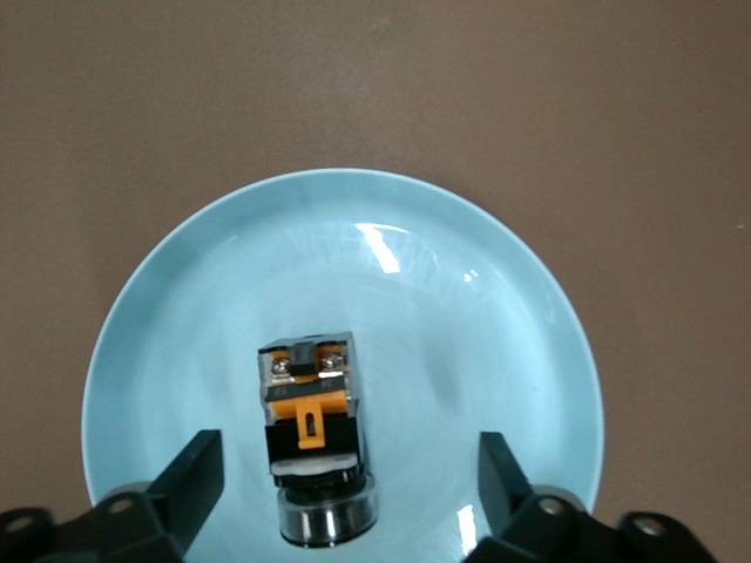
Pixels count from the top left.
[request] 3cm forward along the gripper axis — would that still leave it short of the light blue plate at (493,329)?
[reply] no
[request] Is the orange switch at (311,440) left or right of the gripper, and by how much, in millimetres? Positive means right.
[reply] -11
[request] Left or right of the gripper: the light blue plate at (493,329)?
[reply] right
